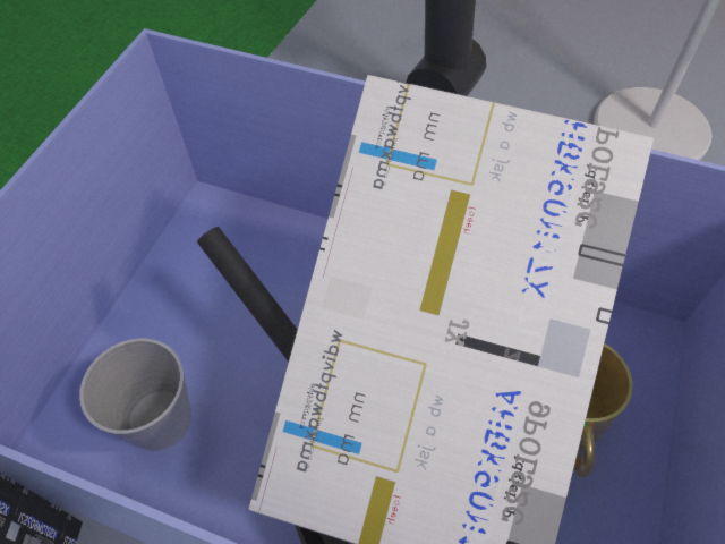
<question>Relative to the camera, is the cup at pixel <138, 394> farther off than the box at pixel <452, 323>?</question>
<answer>yes</answer>
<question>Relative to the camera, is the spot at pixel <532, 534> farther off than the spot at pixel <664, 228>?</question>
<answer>no</answer>
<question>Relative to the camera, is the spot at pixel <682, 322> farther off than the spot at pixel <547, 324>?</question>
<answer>yes</answer>
